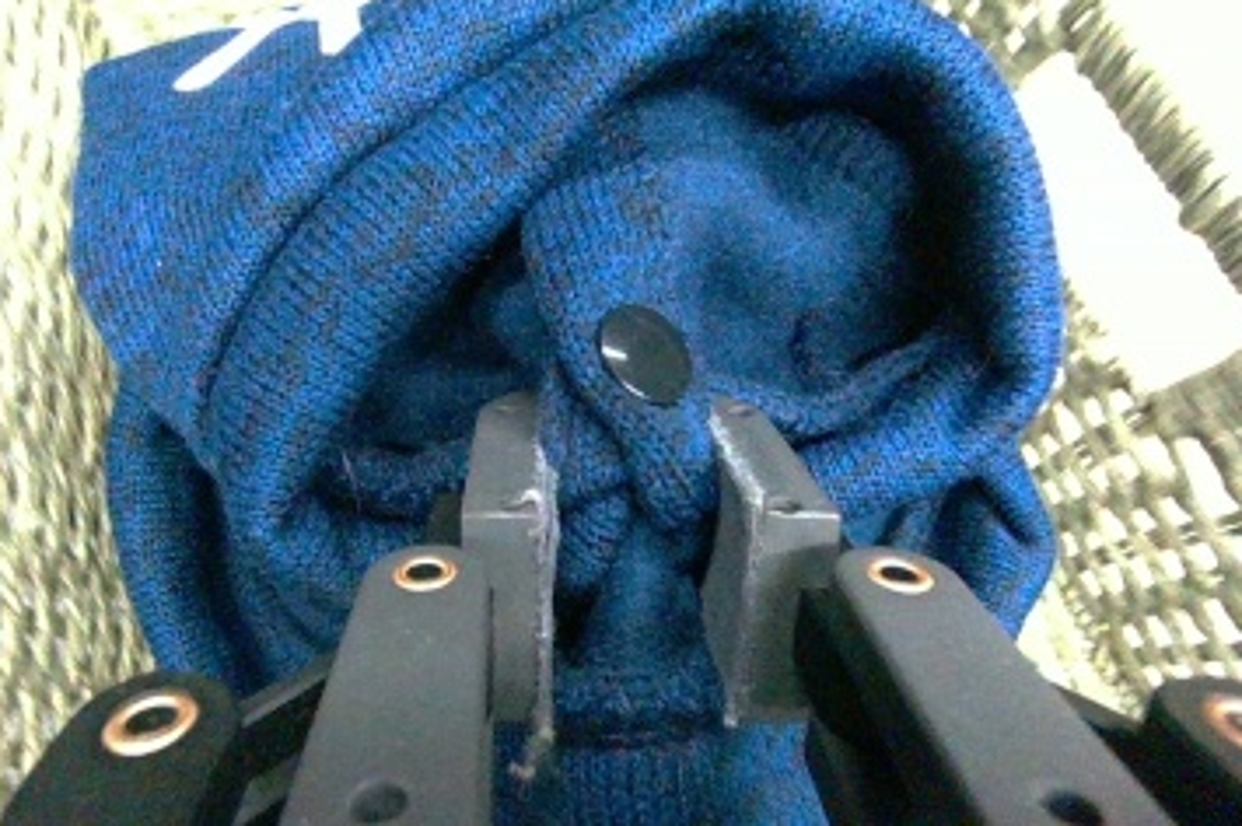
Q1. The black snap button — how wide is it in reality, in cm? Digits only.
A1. 1.2

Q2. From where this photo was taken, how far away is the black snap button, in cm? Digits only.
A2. 8.6

